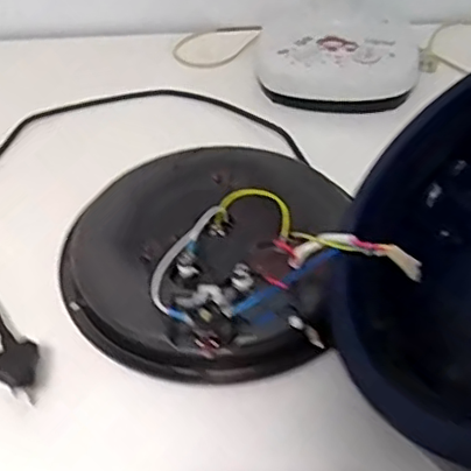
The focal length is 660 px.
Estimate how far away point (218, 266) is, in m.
0.519
